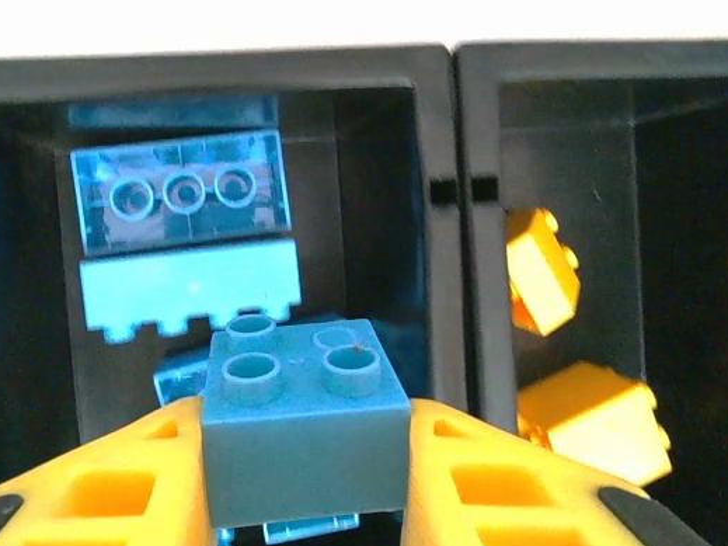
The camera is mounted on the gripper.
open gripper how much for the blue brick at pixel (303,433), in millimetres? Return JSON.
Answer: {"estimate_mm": 31}
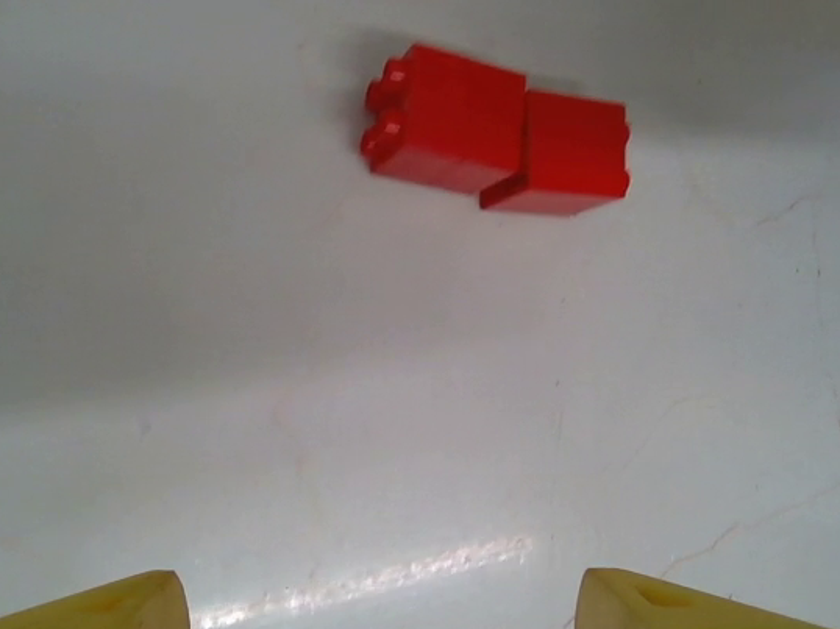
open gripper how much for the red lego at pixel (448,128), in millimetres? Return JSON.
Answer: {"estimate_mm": 51}
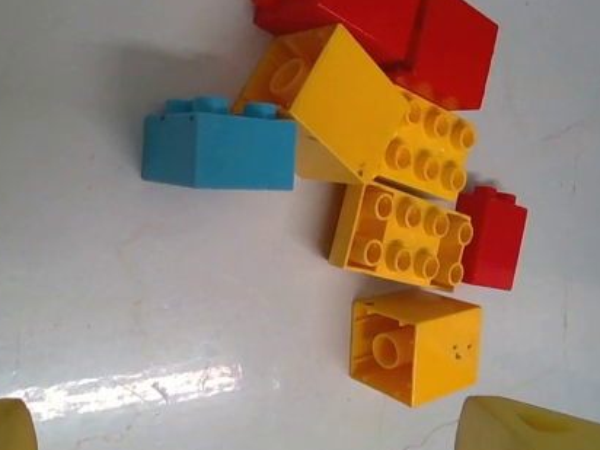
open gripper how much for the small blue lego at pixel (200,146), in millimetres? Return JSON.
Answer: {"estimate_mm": 24}
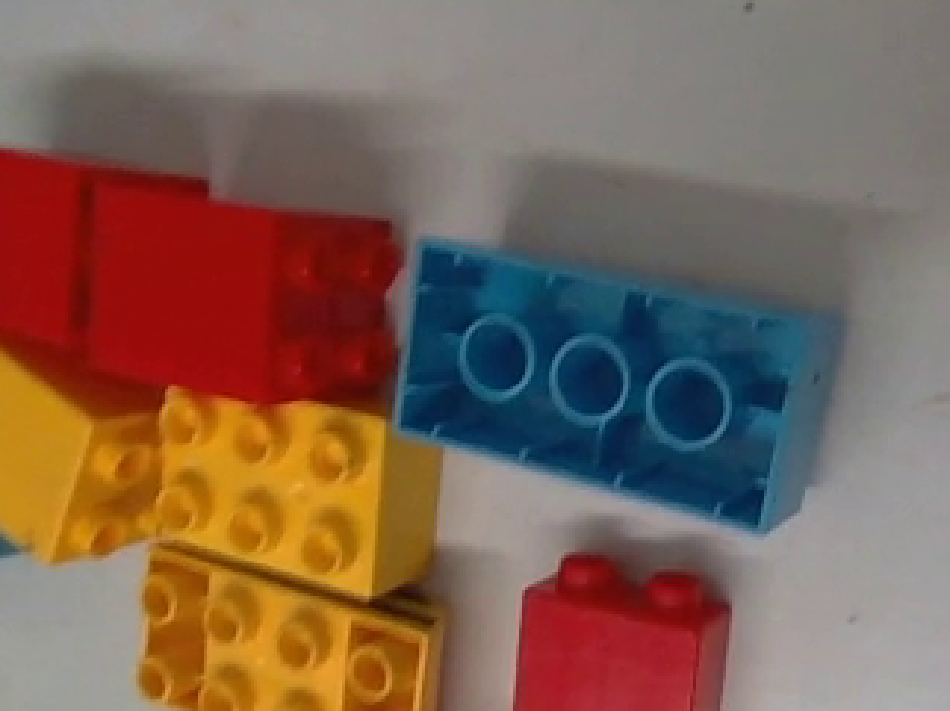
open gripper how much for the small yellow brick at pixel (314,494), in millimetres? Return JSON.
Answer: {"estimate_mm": 30}
